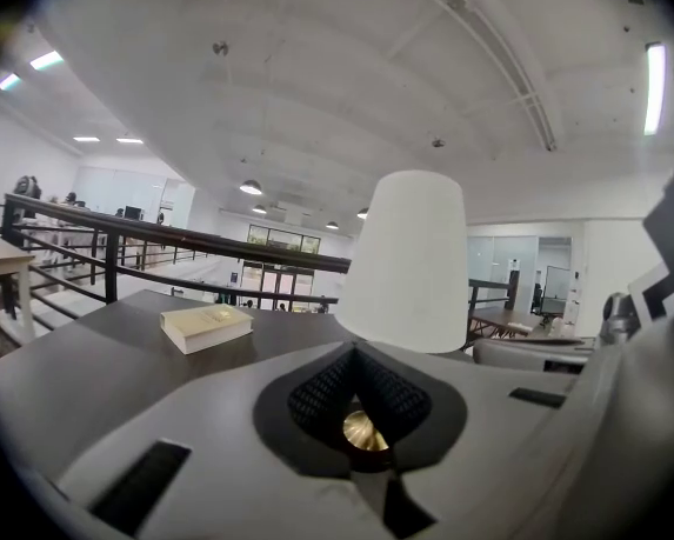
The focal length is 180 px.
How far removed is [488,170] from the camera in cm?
267.8

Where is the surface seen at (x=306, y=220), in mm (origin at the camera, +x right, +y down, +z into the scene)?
(-1056, -1686, 5871)

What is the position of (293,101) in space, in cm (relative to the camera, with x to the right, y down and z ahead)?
(-80.0, -288.7, 227.0)

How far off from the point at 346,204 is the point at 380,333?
19.155 feet

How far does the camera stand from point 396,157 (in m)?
3.49

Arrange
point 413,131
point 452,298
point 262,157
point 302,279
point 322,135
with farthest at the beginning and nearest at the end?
point 302,279 → point 262,157 → point 322,135 → point 413,131 → point 452,298

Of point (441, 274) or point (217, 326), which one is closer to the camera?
point (441, 274)

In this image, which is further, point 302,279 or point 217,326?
point 302,279

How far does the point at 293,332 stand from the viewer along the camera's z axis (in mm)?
597

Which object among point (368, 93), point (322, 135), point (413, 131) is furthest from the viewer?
point (322, 135)

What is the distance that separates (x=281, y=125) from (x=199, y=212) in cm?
352.7

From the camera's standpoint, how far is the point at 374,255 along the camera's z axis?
6.75 inches

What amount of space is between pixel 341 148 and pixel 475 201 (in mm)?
3257

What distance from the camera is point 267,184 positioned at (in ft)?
16.30

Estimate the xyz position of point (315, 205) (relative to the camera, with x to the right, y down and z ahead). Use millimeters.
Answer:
(-703, -2106, 5518)

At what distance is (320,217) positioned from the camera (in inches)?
230.90

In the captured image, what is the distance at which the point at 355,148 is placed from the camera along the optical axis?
3462 millimetres

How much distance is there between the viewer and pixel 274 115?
103.12 inches

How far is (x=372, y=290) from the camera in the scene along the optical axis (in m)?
0.16

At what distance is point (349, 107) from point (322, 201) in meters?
3.27

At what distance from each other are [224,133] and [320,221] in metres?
3.88

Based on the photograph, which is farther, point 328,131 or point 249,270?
point 249,270

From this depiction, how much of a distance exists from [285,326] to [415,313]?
0.57 m
